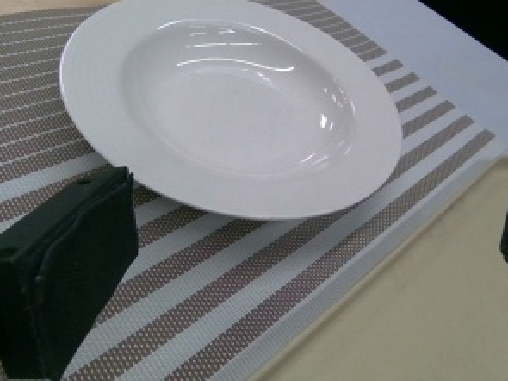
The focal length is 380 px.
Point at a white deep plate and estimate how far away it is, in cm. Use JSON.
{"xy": [221, 100], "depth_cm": 26.4}
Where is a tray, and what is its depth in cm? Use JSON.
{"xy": [441, 318], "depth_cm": 20.3}
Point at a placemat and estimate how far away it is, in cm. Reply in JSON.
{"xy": [231, 281], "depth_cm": 18.6}
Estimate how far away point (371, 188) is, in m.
0.205
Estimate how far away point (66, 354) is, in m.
0.063
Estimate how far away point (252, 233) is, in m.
0.207
